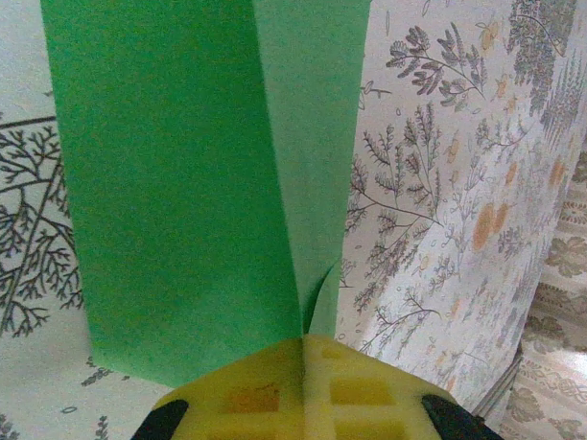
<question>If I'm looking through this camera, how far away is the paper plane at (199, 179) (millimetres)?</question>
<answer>93mm.</answer>
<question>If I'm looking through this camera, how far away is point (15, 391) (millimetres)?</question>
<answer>82mm.</answer>
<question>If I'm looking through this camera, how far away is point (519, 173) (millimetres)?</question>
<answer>320mm.</answer>
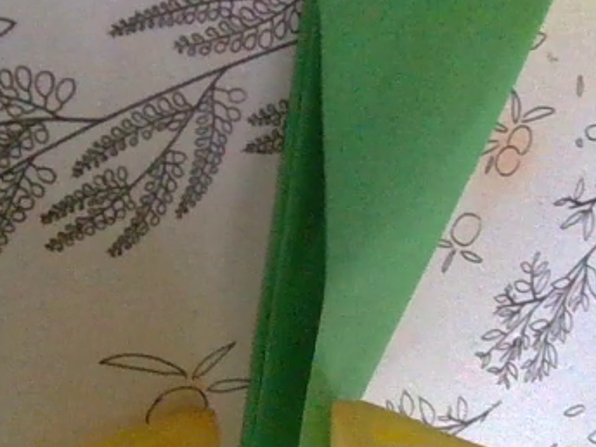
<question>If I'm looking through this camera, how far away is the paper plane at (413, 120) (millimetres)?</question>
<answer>96mm.</answer>
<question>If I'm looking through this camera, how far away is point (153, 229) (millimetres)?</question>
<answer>83mm.</answer>
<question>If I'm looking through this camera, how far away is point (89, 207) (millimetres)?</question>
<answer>78mm.</answer>
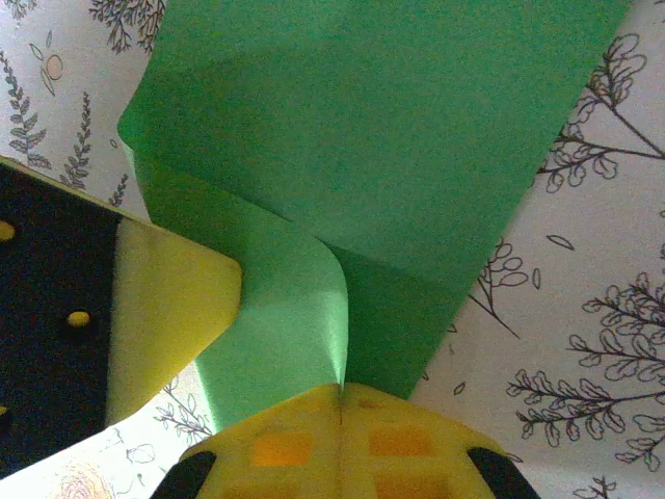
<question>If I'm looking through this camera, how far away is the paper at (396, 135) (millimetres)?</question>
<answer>84mm.</answer>
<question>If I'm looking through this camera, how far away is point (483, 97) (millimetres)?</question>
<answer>78mm.</answer>
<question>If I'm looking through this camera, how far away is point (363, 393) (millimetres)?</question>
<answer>83mm.</answer>
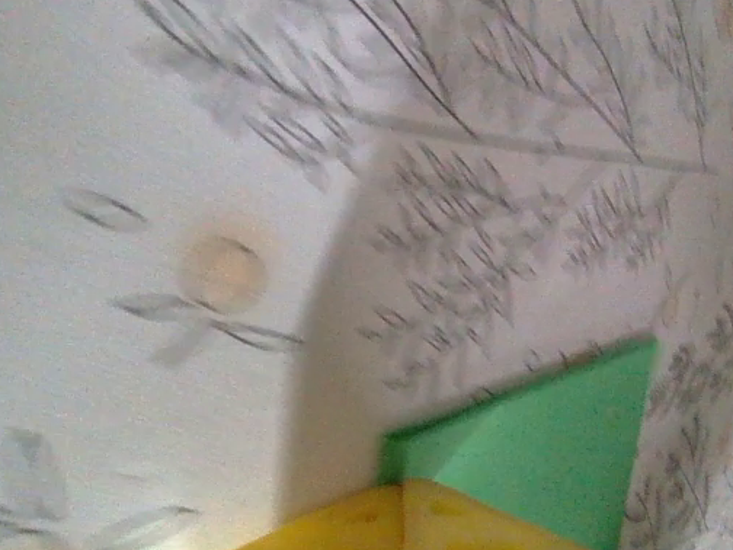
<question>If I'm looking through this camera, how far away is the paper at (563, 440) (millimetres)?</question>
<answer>127mm.</answer>
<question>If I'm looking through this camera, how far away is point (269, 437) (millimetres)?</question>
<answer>75mm.</answer>
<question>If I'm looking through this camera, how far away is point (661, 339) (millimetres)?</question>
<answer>153mm.</answer>
